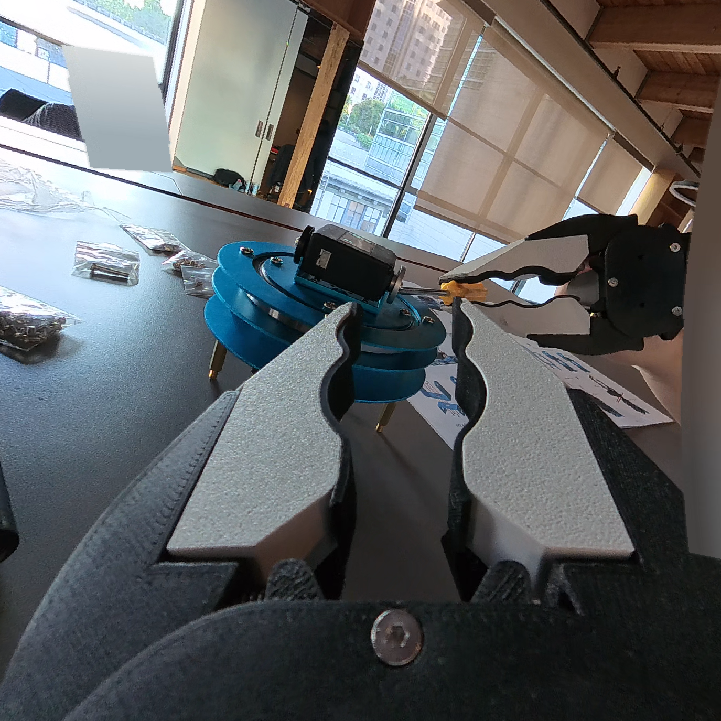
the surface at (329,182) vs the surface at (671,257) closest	The surface at (671,257).
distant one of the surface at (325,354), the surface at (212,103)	The surface at (212,103).
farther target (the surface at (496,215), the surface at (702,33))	The surface at (496,215).
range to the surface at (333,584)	0.5 ft.
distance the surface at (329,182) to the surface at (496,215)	6.9 ft.
